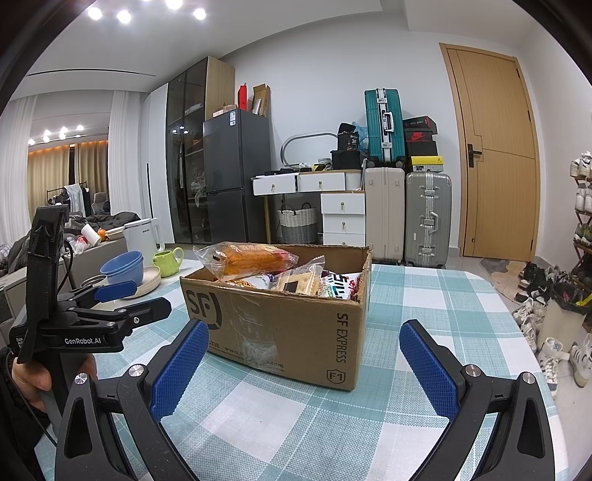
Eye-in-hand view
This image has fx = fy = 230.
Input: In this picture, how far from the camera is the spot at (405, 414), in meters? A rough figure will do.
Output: Estimated at 0.16 m.
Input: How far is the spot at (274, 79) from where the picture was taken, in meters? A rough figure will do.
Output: Maybe 2.47 m.
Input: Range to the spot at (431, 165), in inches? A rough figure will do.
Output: 65 in from the camera.
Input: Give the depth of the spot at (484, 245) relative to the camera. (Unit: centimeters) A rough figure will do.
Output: The depth is 195 cm.
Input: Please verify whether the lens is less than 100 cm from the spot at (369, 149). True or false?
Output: False.
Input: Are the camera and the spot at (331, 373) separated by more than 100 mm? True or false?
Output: True.
